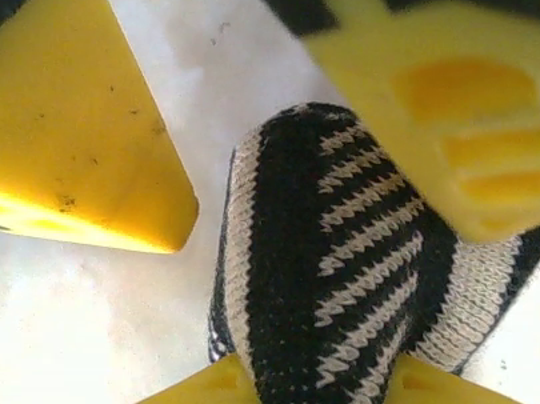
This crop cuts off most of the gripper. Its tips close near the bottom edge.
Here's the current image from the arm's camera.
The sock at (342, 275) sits 28 millimeters from the gripper's fingertips.
